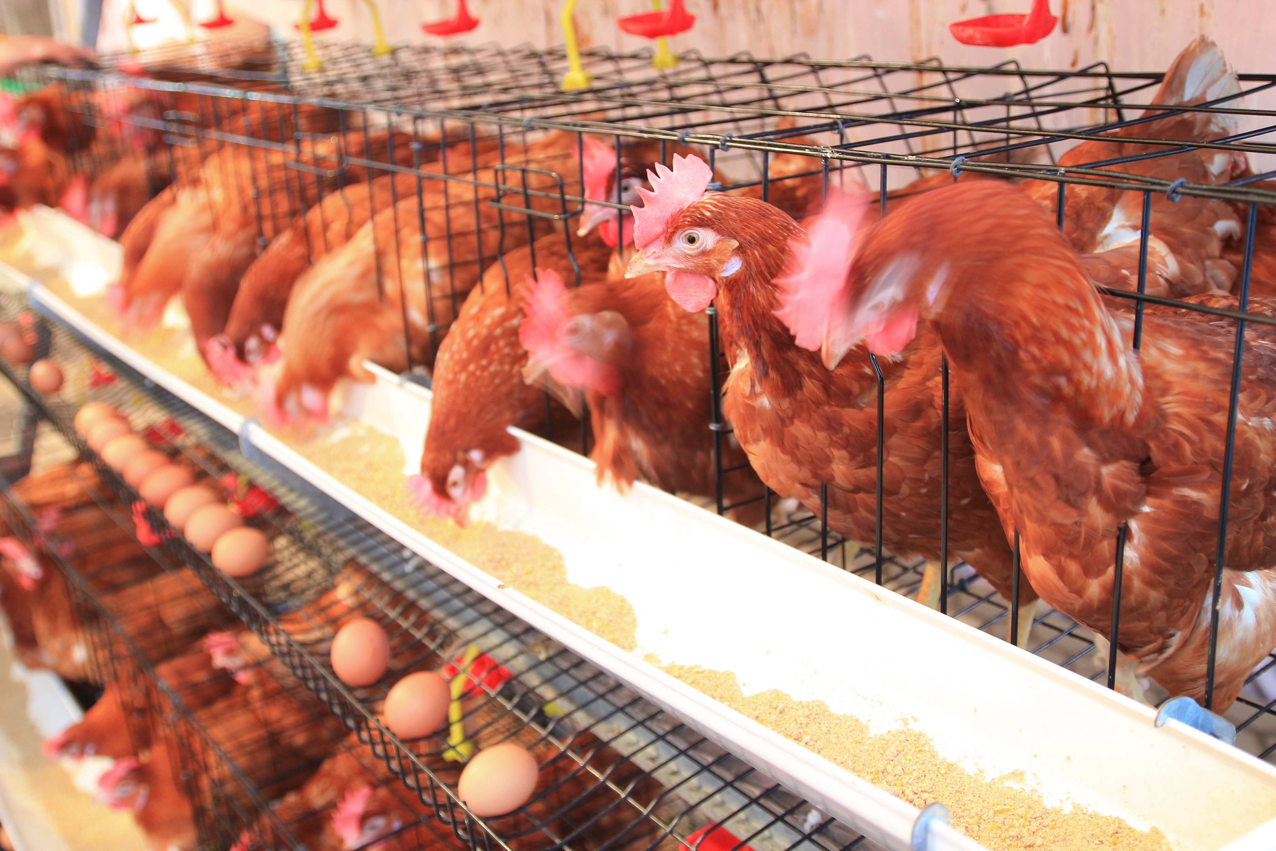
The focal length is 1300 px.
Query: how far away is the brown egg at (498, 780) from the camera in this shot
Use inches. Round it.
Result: 31 inches
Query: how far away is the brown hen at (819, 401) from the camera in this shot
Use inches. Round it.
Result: 27 inches
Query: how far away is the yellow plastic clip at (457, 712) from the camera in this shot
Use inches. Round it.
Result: 35 inches
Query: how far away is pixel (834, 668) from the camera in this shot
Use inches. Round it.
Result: 26 inches
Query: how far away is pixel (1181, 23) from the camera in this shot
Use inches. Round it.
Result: 33 inches
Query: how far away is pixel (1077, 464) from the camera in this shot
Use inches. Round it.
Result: 23 inches
